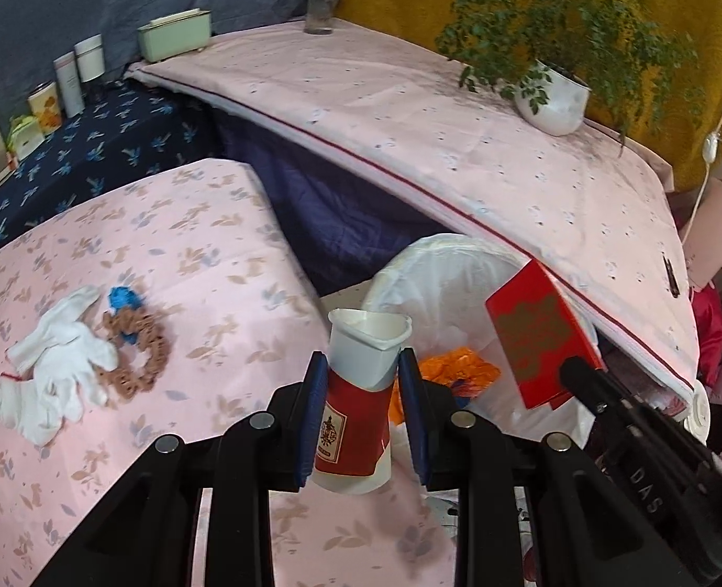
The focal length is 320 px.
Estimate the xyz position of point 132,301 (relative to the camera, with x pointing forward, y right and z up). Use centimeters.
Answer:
(23.1, -20.0, -1.0)

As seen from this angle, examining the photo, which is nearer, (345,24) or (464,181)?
(464,181)

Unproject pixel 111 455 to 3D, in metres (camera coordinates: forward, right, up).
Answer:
(0.173, -0.197, -0.132)

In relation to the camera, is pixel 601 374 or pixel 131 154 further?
pixel 131 154

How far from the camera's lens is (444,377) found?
0.420m

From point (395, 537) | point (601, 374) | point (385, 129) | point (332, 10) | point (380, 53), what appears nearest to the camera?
point (601, 374)

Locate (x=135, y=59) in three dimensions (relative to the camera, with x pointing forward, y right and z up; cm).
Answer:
(56.6, -65.7, 66.0)

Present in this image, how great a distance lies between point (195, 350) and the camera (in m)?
0.239

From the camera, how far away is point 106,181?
486mm

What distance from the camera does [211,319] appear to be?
25.5 cm

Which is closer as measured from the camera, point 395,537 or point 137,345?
point 395,537

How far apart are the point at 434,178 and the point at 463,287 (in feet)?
0.438

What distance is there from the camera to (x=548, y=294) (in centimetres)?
18.2

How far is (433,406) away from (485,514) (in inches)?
1.59

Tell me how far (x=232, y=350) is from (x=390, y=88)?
52.3 centimetres

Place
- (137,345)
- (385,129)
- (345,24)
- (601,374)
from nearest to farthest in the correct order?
(601,374)
(137,345)
(385,129)
(345,24)

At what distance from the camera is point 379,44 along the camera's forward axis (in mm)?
741

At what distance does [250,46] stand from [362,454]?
0.914 m

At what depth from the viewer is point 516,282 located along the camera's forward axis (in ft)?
0.682

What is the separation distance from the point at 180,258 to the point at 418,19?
99.5 centimetres

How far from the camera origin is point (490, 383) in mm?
420

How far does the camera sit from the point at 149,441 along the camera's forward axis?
19.0cm

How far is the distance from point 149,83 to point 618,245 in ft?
3.521
